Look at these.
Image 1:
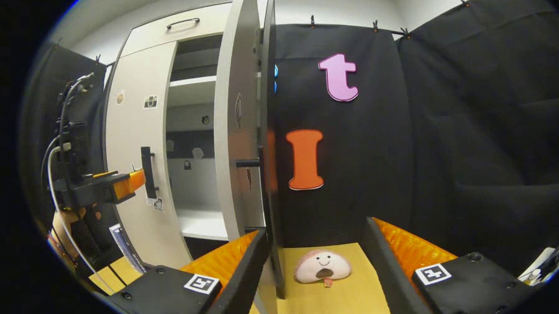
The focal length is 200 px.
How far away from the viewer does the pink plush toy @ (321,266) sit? Estimated at 308 mm.
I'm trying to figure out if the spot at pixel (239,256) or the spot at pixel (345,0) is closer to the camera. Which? I'd say the spot at pixel (239,256).
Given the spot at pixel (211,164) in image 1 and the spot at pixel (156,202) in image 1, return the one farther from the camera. It's the spot at pixel (211,164) in image 1.
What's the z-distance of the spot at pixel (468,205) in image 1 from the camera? The depth is 303 mm.
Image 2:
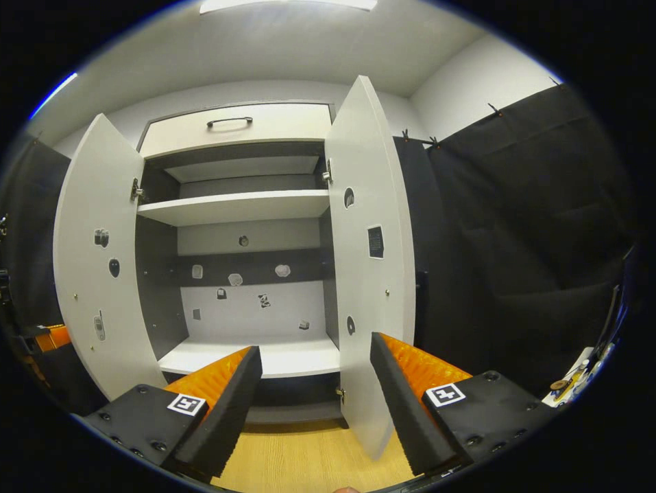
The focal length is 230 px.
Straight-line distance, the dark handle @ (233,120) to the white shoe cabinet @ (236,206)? Roughly 138 mm in a straight line.
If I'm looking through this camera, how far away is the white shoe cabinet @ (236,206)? About 271 mm from the camera.
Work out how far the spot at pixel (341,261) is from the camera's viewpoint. 247 mm, roughly.
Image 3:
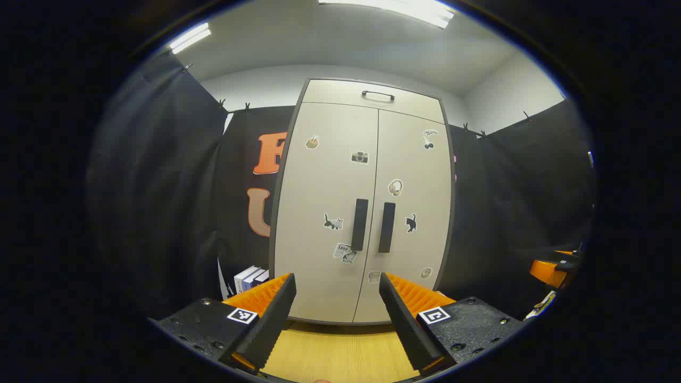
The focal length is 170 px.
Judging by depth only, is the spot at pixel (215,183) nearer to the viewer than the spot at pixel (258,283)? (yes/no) no
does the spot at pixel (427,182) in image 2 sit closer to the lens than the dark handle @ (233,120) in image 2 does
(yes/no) no
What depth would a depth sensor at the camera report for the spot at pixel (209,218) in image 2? The spot at pixel (209,218) in image 2 sits about 314 mm away.
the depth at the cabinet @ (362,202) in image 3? Around 412 mm.
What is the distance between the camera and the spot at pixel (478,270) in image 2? Approximately 491 mm.
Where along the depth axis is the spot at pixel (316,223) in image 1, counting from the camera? About 478 mm.
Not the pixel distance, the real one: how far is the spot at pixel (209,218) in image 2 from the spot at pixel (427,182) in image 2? Around 558 mm, point to point.
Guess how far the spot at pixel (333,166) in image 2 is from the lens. Maybe 239 mm.
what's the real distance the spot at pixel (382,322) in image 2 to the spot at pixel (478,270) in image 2 Roughly 507 mm in a straight line.
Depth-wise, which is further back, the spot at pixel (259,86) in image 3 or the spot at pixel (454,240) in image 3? The spot at pixel (259,86) in image 3 is the farther one.
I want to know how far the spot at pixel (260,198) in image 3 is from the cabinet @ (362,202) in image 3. Estimated: 748 mm.
